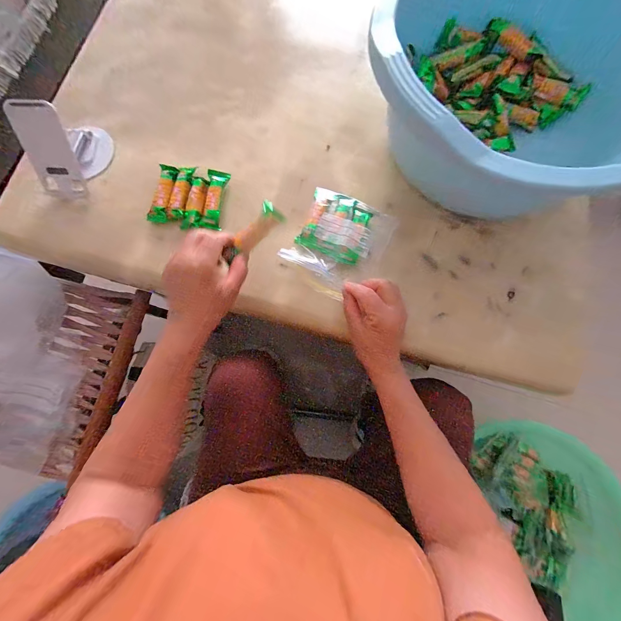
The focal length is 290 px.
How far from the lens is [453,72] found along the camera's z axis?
43.3 centimetres

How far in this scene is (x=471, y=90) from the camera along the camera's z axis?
0.44 meters

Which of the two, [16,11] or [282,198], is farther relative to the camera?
[16,11]

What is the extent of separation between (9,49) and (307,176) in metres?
1.01

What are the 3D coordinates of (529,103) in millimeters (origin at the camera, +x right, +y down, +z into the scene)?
(323, -306, 424)

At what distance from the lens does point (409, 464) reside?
33.9 centimetres

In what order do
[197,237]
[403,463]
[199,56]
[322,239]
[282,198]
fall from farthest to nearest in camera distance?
[199,56] > [282,198] > [322,239] > [403,463] > [197,237]

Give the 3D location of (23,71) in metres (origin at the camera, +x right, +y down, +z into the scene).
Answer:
(-0.838, -0.698, 0.842)

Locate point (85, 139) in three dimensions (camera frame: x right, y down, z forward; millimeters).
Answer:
(-342, -259, 437)

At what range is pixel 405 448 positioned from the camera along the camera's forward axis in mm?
348

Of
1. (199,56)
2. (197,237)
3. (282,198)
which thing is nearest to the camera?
(197,237)

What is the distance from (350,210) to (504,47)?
1.027 ft

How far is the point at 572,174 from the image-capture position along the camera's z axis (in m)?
0.29

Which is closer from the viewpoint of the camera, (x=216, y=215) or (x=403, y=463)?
(x=403, y=463)

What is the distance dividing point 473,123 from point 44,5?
1257 millimetres

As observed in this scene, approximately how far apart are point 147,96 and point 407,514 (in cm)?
73.9

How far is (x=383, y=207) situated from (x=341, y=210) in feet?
0.25

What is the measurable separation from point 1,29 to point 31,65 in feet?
0.33

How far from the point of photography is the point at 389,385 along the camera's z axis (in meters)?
0.38

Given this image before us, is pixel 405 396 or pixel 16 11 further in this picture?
pixel 16 11

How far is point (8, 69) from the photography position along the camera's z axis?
804mm

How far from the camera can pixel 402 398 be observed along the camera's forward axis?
1.207ft

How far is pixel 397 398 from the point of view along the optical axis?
37.0cm
